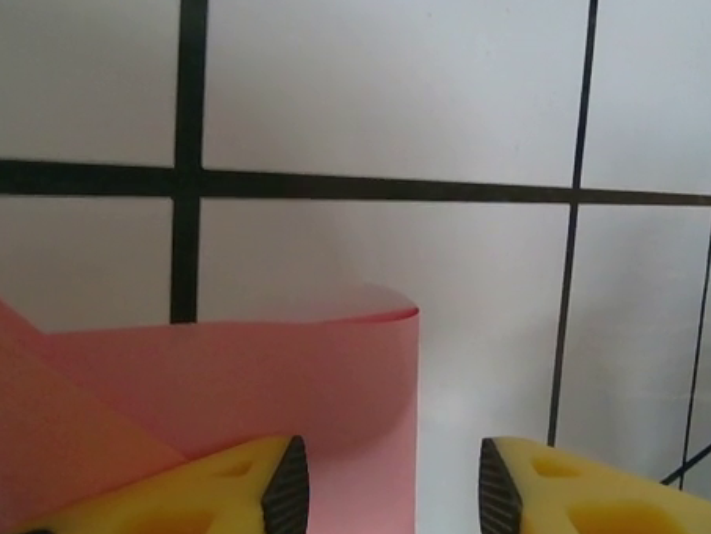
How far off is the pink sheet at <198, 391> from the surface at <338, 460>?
1.2 in
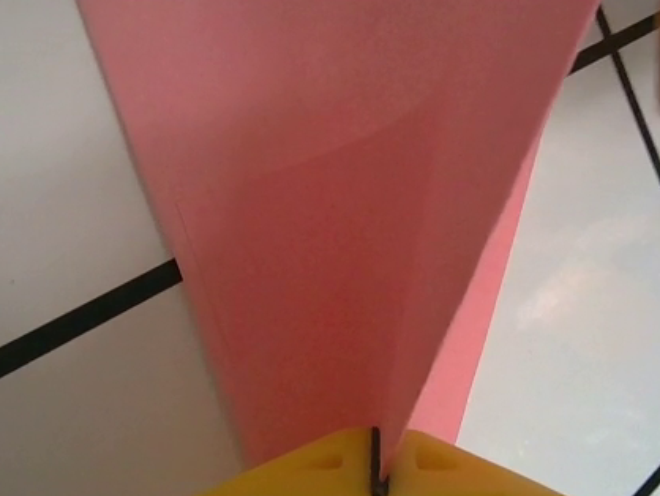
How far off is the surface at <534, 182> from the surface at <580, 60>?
1.4 in
